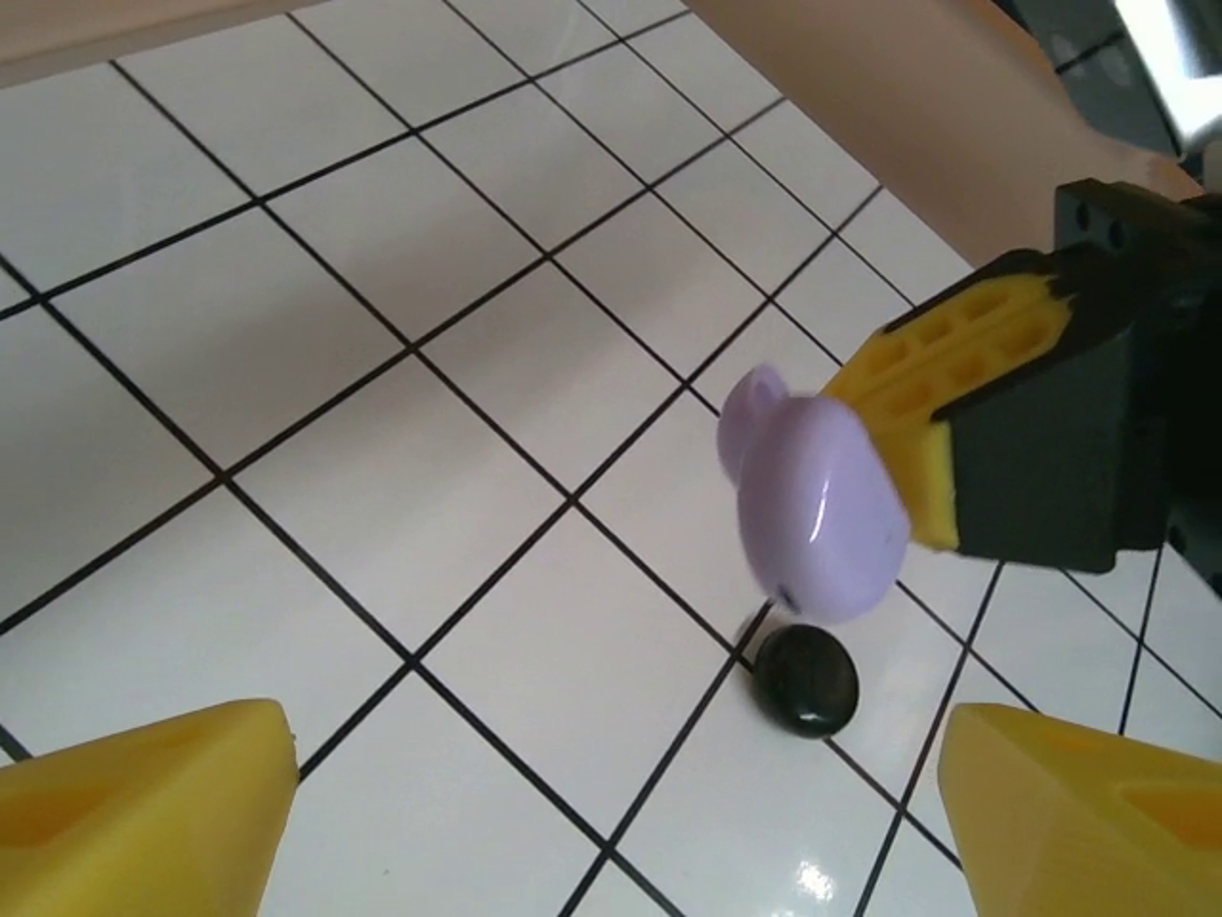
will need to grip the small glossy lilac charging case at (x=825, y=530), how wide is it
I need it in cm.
3.1 cm.

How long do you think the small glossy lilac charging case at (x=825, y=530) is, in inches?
2.1 in.

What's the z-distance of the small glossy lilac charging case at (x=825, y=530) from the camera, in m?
0.137 m.

